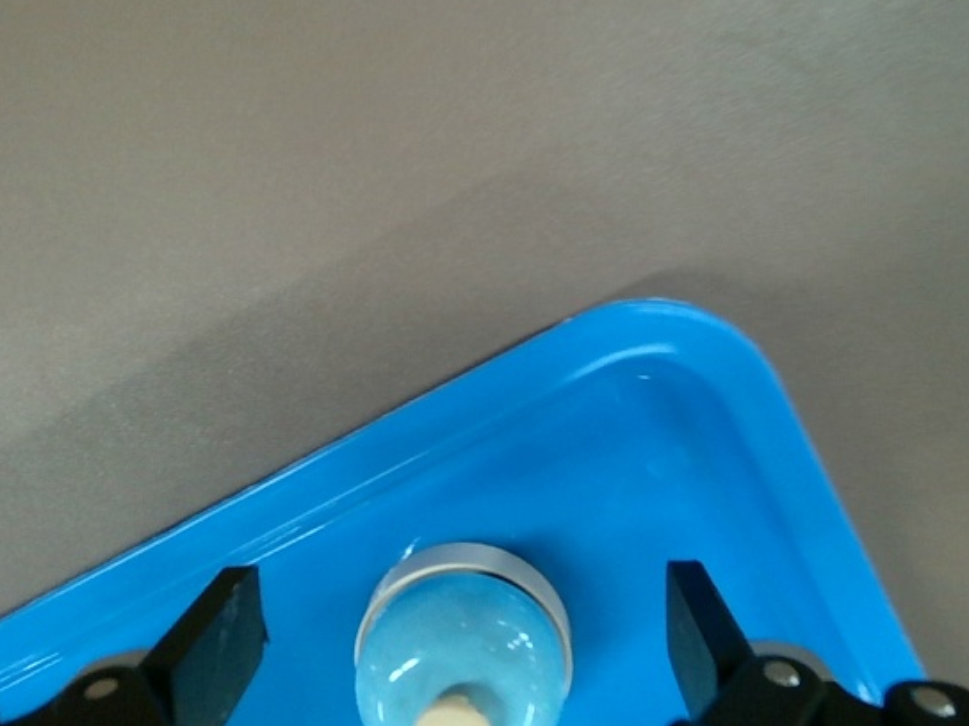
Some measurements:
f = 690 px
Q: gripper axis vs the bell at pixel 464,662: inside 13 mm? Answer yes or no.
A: No
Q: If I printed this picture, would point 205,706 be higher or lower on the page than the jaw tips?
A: Lower
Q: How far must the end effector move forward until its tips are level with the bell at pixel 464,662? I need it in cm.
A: Roughly 1.3 cm
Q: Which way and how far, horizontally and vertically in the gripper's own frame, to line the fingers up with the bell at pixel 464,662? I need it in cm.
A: 0.1 cm to the left and 3.1 cm down
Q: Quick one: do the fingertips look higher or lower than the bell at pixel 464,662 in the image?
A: Higher
